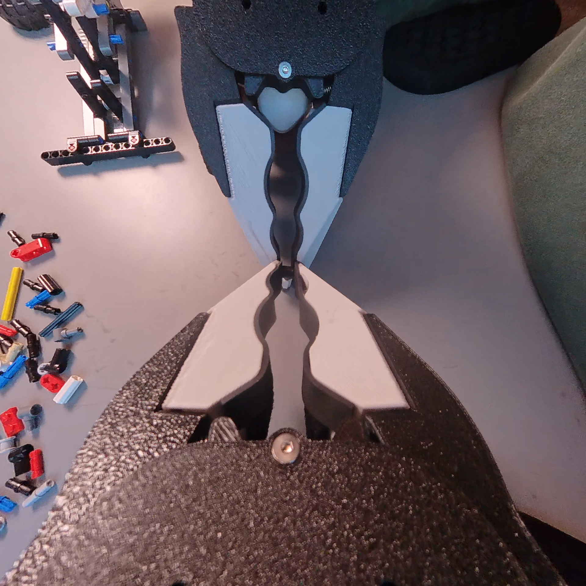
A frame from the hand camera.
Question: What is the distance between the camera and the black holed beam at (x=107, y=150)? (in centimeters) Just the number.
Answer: 19.8

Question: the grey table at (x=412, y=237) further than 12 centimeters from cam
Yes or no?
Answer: Yes.

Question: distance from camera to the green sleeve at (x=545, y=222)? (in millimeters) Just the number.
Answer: 178

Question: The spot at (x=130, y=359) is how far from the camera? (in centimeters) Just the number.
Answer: 17.0

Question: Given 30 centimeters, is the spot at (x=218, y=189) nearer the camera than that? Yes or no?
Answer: Yes.

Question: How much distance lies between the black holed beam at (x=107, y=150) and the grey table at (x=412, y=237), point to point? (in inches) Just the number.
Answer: 10.0

